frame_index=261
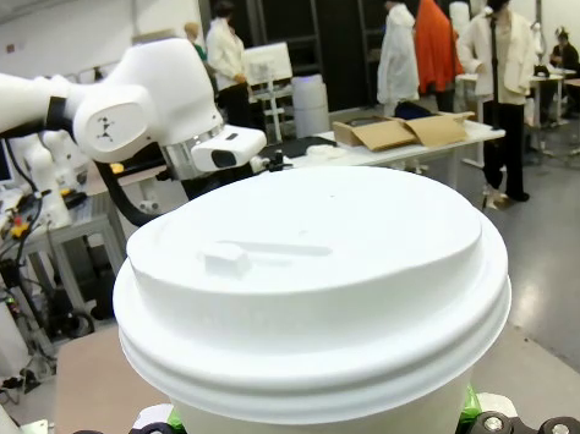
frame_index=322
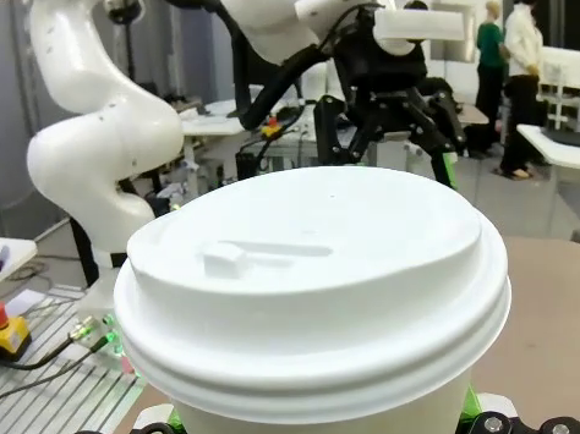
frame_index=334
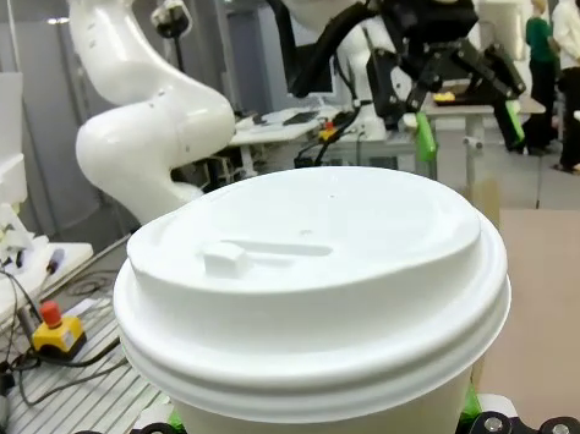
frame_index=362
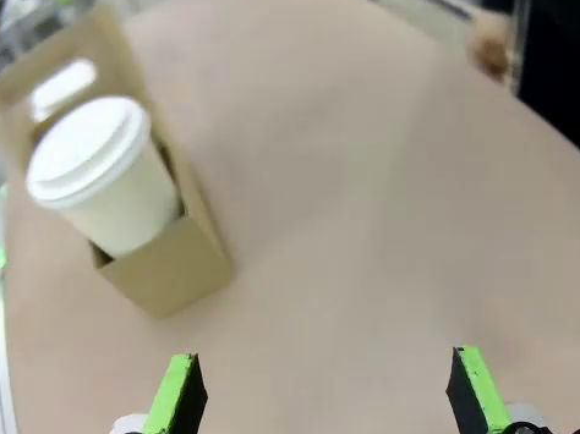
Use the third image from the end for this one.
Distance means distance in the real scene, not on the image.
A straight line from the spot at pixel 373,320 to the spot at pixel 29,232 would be 3.93 metres long.
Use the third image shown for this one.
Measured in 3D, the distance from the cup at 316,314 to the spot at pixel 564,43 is 4.11 metres.
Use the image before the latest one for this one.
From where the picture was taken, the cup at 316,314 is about 0.07 metres away.
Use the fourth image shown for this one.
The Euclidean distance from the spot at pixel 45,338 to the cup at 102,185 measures 0.24 metres.
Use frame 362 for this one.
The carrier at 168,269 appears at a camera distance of 0.34 metres.
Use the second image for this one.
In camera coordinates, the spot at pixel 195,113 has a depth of 2.57 metres.
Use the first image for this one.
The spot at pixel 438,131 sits 1.84 metres from the camera.
